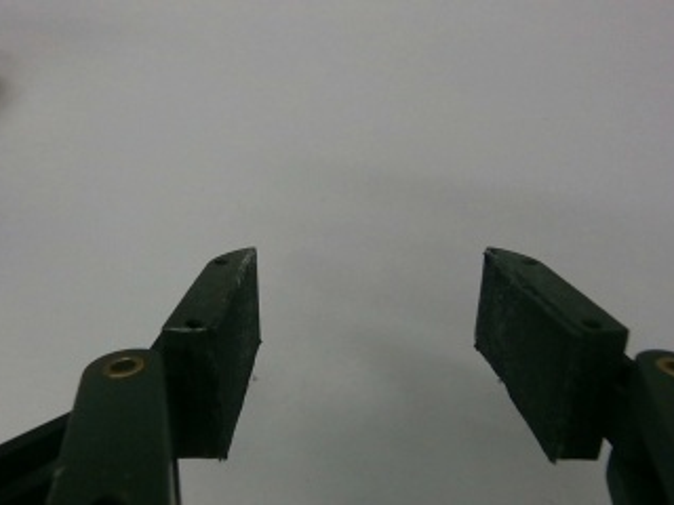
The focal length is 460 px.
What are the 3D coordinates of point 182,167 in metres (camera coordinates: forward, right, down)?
(0.180, -0.061, -0.034)

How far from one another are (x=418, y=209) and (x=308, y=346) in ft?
0.206

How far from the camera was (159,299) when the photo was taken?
0.147m

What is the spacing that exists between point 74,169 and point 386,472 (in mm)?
163

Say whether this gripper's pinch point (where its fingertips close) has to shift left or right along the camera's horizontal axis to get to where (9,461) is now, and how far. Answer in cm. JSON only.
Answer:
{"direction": "left", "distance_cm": 5.0}

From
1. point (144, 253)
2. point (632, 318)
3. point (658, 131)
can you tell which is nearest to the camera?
point (632, 318)

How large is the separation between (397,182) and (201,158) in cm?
7.9

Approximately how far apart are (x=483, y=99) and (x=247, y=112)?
0.101 meters

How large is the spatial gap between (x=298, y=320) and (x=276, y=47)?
150 mm

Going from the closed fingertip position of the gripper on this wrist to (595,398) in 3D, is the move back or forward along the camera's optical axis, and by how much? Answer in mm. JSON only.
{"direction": "back", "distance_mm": 43}

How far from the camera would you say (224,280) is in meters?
0.084

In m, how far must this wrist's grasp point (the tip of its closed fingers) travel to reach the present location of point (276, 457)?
0.052

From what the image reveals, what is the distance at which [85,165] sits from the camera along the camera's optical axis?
18.4 centimetres

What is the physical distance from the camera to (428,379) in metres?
0.128

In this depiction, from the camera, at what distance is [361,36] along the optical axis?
0.226 meters

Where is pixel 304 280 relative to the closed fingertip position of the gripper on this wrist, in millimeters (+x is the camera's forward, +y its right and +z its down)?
(35, -18, 3)

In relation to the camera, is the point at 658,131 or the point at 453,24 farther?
the point at 453,24

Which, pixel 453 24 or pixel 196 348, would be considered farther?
pixel 453 24

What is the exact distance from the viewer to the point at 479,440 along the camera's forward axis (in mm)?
118

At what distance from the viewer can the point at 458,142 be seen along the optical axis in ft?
0.592

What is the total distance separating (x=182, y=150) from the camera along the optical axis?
0.610 ft

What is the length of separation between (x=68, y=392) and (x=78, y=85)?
0.155 metres

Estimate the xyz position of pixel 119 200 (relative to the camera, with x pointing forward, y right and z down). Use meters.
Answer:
(0.172, -0.083, -0.020)

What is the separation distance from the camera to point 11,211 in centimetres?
17.2

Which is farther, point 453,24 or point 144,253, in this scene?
point 453,24

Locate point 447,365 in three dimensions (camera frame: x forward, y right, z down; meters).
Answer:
(0.130, 0.031, 0.032)

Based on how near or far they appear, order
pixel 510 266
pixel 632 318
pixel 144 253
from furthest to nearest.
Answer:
pixel 144 253
pixel 632 318
pixel 510 266
